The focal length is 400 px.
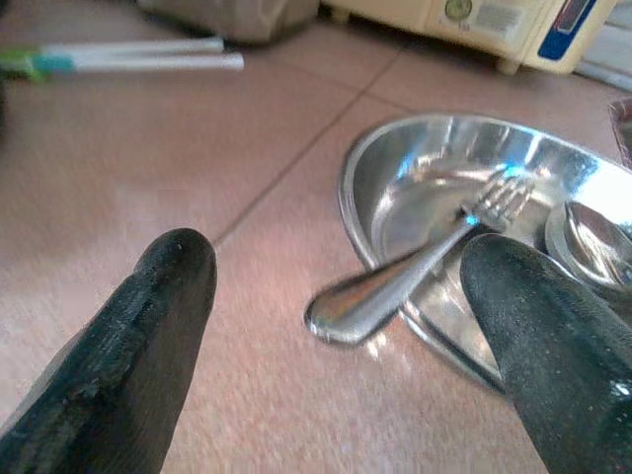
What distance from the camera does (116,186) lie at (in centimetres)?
17.5

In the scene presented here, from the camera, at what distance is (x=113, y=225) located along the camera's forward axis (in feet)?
0.523

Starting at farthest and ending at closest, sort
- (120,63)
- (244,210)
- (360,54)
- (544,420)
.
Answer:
(360,54) > (120,63) > (244,210) > (544,420)

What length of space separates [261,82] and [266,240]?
0.142 m

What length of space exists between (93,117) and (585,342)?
0.750 feet

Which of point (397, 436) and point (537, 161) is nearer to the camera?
point (397, 436)

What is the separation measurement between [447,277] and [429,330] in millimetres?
39

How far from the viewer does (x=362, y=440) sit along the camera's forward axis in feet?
0.383

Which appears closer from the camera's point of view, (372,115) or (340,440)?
(340,440)

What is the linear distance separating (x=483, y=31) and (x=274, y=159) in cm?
21.7

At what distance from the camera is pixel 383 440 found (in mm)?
118

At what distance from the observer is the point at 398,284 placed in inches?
5.40

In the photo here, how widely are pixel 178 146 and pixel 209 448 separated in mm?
145

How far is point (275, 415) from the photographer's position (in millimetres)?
118

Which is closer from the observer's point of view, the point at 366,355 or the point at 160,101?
the point at 366,355

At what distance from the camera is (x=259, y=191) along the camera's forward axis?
18.7 cm

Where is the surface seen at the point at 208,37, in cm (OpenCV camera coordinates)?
(-7.8, -14.5, 28.4)

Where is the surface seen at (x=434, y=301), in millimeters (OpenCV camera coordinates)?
(46, 25, 156)

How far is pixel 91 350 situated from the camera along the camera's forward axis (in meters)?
0.059

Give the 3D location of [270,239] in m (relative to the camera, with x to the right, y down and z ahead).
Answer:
(-0.020, 0.000, 0.166)

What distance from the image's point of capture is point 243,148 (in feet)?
0.685

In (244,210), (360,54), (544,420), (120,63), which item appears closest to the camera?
(544,420)

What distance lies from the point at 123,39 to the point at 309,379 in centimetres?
26.4
